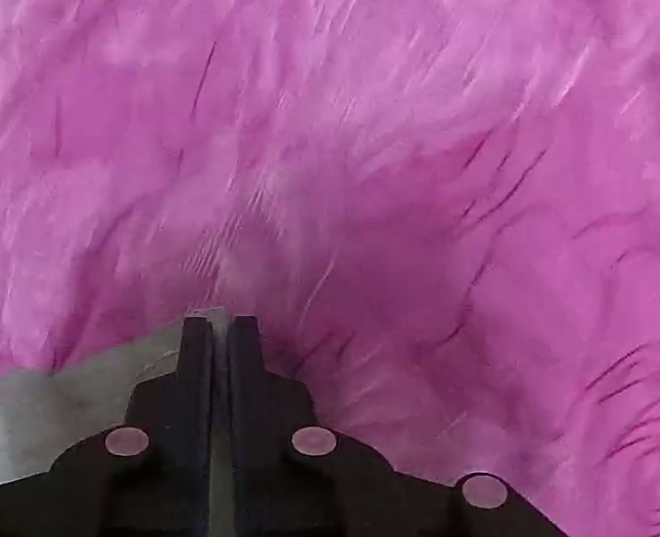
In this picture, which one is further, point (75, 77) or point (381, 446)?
point (75, 77)

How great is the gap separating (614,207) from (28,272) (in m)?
0.182

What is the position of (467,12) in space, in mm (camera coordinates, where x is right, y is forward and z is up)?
(42, 142, 71)

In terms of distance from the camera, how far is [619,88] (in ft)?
0.435

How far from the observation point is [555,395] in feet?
0.393

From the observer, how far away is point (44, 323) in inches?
6.32

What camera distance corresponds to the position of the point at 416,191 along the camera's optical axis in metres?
0.132

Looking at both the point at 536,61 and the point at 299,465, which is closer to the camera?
the point at 299,465

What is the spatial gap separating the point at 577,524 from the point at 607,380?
34 mm

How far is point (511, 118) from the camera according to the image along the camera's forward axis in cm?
13.0

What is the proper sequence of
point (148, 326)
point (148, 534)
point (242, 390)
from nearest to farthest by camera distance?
1. point (148, 534)
2. point (242, 390)
3. point (148, 326)

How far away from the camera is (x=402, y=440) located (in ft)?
0.408

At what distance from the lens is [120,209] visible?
166mm

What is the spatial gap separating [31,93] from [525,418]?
0.206 metres

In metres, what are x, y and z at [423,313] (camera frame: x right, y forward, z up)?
(0.023, 0.130, -0.011)

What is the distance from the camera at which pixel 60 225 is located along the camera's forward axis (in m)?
0.171

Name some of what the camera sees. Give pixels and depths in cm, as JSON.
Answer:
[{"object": "pants", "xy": [63, 395], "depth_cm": 13.2}]

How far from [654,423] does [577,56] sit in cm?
9.7
